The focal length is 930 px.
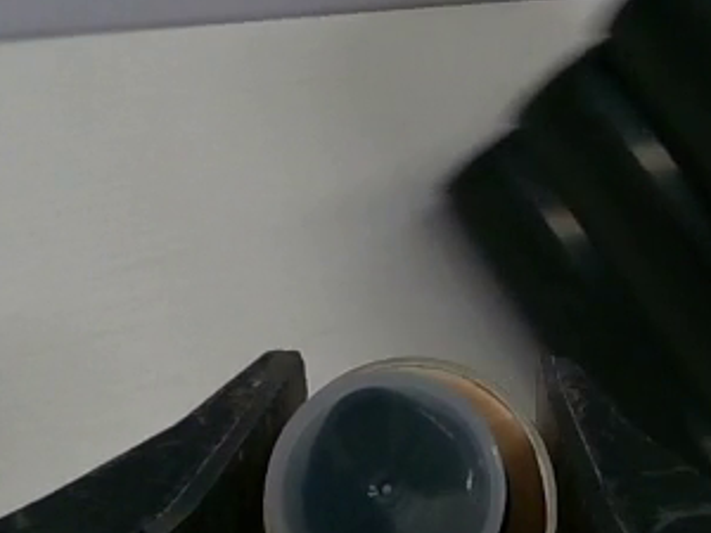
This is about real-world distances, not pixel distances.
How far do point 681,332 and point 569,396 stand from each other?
8.71 inches

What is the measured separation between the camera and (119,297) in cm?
34.7

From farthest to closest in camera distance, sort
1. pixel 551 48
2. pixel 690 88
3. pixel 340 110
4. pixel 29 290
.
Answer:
pixel 551 48, pixel 340 110, pixel 29 290, pixel 690 88

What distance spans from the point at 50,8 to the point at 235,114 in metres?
0.081

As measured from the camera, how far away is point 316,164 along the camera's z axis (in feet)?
1.328

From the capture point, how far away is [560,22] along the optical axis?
20.03 inches

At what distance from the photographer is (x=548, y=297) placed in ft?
1.210

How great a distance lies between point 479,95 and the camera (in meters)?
0.460

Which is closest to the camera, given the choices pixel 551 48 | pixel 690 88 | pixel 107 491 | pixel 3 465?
pixel 107 491

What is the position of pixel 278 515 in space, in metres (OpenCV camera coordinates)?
(-0.008, 0.028, 0.105)

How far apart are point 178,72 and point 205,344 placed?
120 mm

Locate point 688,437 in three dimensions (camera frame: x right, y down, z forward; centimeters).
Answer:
(12.6, 6.5, 34.1)

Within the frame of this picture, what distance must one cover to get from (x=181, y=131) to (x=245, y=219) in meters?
0.045

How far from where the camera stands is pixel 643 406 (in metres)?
0.353

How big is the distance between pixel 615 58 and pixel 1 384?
0.229 meters

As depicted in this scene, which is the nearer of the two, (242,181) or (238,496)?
(238,496)

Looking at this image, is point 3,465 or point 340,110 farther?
point 340,110

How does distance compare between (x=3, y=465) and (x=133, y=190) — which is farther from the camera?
(x=133, y=190)

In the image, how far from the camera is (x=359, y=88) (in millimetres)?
432

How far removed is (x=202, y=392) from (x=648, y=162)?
6.98 inches

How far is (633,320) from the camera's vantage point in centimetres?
34.3

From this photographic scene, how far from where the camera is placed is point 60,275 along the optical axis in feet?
1.121

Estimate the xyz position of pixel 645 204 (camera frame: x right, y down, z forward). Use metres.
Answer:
(0.101, -0.022, 0.316)
